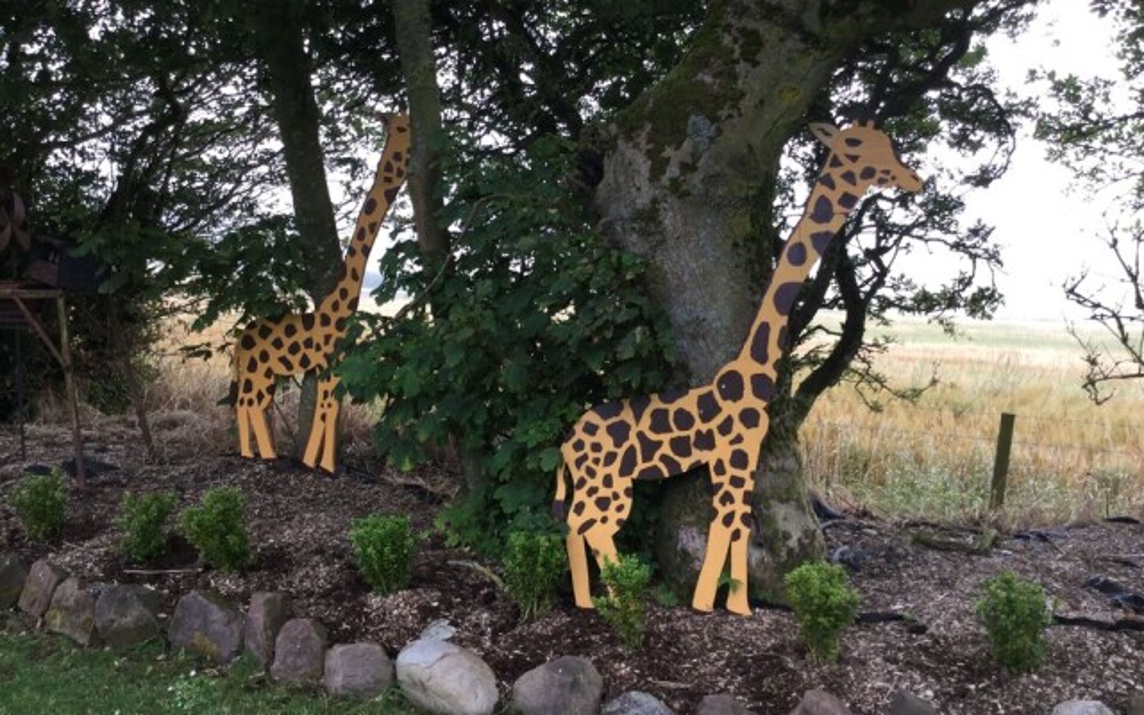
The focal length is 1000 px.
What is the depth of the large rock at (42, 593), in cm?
503.9
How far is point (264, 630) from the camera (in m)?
4.406
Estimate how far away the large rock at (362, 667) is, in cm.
410.5
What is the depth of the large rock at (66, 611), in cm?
482.0
